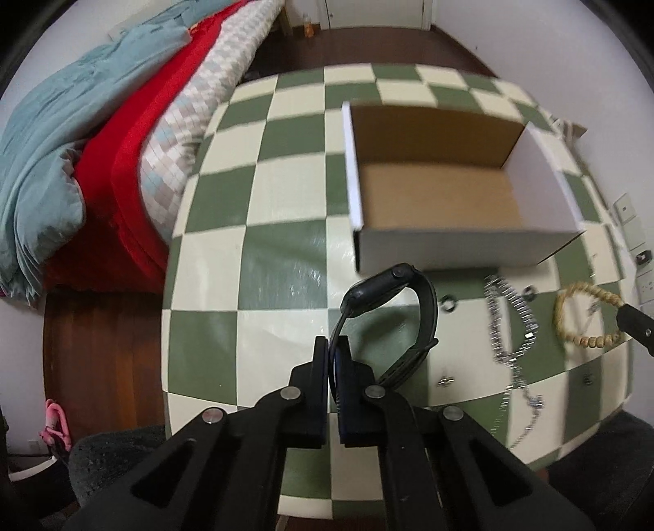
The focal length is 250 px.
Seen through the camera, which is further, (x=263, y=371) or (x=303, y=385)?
(x=263, y=371)

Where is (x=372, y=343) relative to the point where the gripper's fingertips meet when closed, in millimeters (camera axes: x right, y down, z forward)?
(34, 16, 57)

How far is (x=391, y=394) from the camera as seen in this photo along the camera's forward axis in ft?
0.258

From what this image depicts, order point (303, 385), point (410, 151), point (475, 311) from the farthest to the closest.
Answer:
1. point (410, 151)
2. point (475, 311)
3. point (303, 385)

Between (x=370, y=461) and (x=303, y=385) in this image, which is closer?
(x=303, y=385)

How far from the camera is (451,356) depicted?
176mm

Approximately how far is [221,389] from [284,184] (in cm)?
20.5

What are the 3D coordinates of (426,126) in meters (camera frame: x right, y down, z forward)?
(0.092, -0.141, 0.191)

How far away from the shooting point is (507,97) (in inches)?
10.41

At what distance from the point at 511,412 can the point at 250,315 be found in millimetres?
247

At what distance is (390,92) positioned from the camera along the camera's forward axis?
276 millimetres

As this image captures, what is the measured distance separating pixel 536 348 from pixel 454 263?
11.8 centimetres

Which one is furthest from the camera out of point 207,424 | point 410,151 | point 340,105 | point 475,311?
point 340,105

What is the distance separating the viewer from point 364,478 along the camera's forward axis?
15.3cm

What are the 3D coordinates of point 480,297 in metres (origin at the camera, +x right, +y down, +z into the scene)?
(0.130, 0.017, 0.186)

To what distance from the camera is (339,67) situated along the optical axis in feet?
1.022

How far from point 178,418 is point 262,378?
0.105 meters

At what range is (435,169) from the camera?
22.6 cm

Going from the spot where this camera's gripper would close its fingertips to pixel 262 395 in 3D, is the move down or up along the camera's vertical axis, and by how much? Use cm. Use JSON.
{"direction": "down", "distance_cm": 6.2}

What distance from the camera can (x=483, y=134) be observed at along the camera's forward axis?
186 millimetres

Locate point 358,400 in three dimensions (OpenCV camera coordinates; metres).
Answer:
(0.010, 0.043, 0.080)

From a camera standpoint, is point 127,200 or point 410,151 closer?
point 410,151

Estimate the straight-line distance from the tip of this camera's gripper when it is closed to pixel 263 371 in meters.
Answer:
0.090

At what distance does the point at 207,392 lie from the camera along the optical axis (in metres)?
0.188

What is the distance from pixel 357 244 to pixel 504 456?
14.4cm

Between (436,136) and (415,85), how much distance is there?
0.569ft

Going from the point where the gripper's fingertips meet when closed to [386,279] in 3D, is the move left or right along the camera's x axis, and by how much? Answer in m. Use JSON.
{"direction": "right", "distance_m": 0.029}
